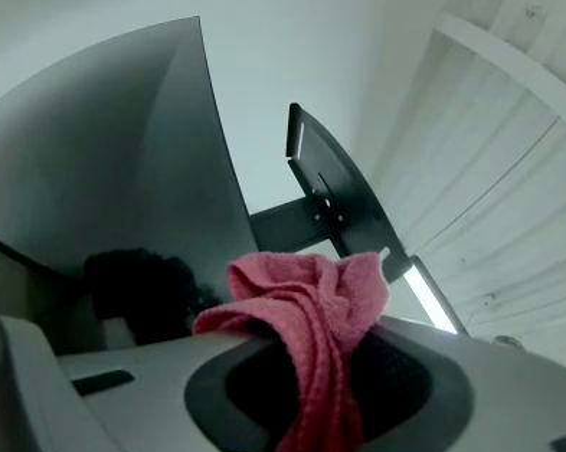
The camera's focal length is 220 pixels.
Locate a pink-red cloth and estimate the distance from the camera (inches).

column 304, row 313, 3.5 in

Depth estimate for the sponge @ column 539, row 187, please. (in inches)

I can't tell, because I don't see any sponge.

